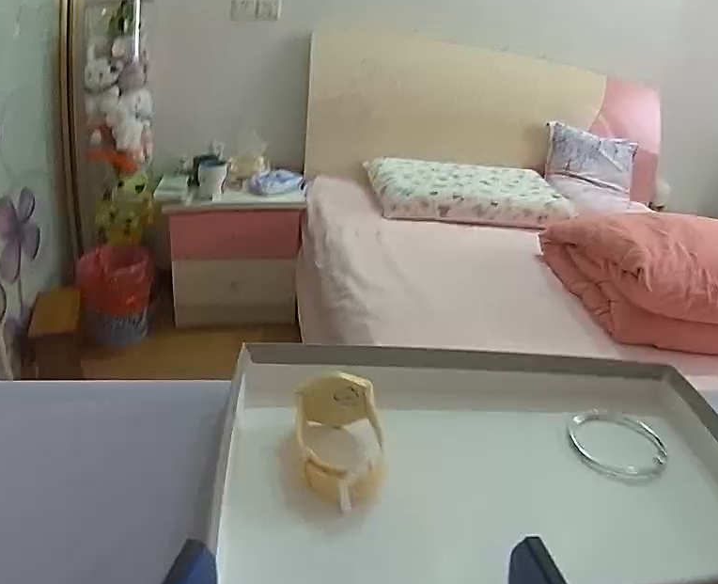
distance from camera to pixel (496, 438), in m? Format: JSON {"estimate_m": 0.357}
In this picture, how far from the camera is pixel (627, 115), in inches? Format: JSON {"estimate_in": 87.1}
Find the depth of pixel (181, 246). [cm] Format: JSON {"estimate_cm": 188.1}
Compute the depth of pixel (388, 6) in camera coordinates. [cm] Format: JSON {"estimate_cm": 199.9}
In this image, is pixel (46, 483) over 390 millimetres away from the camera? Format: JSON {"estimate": false}
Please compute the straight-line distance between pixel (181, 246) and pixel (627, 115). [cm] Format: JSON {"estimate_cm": 185.7}
